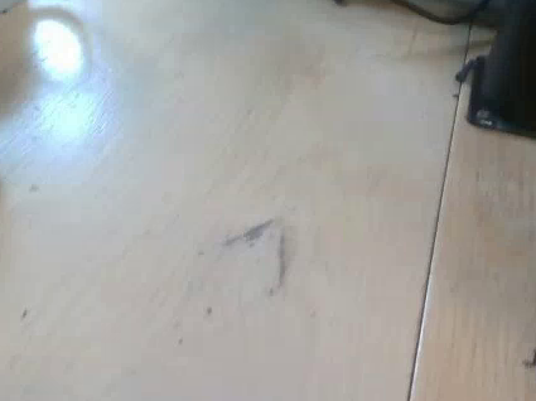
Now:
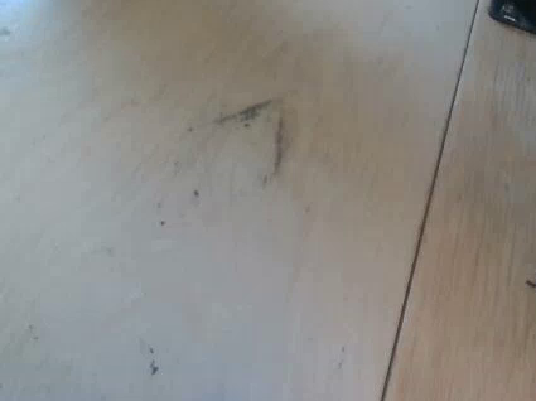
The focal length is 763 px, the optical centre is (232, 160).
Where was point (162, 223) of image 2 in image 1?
[179, 342]
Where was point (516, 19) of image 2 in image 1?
[492, 122]
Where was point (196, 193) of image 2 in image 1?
[209, 311]
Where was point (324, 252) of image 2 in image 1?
[330, 354]
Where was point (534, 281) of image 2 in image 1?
[530, 361]
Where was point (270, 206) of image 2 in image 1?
[277, 316]
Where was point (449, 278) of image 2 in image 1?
[449, 367]
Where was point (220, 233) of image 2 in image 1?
[232, 346]
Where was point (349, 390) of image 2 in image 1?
out of view
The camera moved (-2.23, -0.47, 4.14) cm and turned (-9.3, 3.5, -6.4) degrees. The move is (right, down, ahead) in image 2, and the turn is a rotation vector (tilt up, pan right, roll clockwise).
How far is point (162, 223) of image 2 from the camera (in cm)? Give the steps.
Same point in image 1: (179, 342)
Lens distortion: small
Without the rotation = (179, 342) rotated by (9.3, -3.5, 6.4) degrees = (121, 206)
Disparity in x = 121 − 162 = -41 px
Pixels from centre = 121 − 232 = -111 px
Depth = (focal length × move right − pixels from centre × move ahead) / disparity = (763 × (-2.23) − (-111) × 4.14) / (-41) = (-1701.49 − (-459.54)) / (-41) = -1241.95 / (-41) = 30.3 cm
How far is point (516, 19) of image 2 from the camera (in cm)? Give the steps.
Same point in image 1: (492, 122)
Lens distortion: small
Without the rotation = (492, 122) rotated by (9.3, -3.5, 6.4) degrees = (455, 25)
Disparity in x = 455 − 516 = -61 px
Pixels from centre = 455 − 232 = 223 px
Depth = (focal length × move right − pixels from centre × move ahead) / disparity = (763 × (-2.23) − 223 × 4.14) / (-61) = (-1701.49 − 923.22) / (-61) = -2624.71 / (-61) = 43.0 cm
